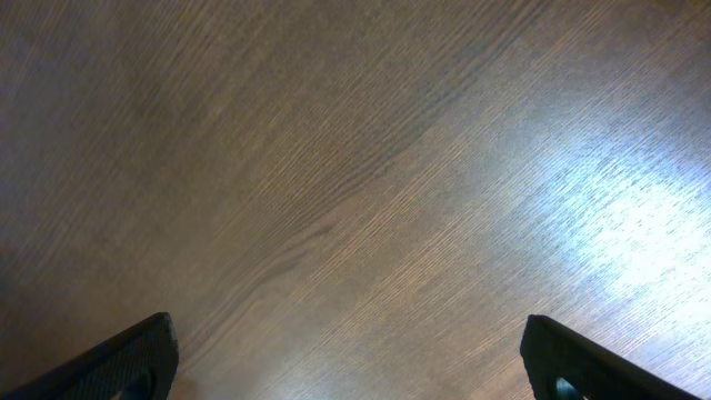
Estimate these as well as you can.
Q: The surface at (463, 368): less than 70 cm from camera?
A. No
B. Yes
A: B.
Q: The surface at (710, 138): less than 40 cm from camera?
A. No
B. Yes
A: B.
Q: The surface at (340, 207): less than 10 cm from camera?
A. No
B. Yes
A: A.
